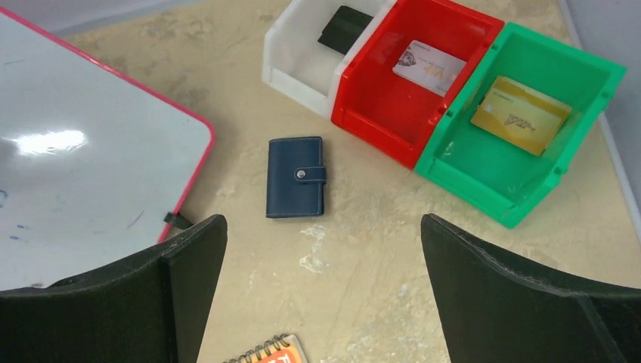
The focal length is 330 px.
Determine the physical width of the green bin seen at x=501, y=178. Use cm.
That'd be about 12.0 centimeters.
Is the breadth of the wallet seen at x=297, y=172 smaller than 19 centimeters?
Yes
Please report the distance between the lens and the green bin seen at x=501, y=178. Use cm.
Somewhere near 38.0 centimeters.
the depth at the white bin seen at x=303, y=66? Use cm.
47.8 centimeters from the camera.
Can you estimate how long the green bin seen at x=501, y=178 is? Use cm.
That's around 18.4 centimeters.
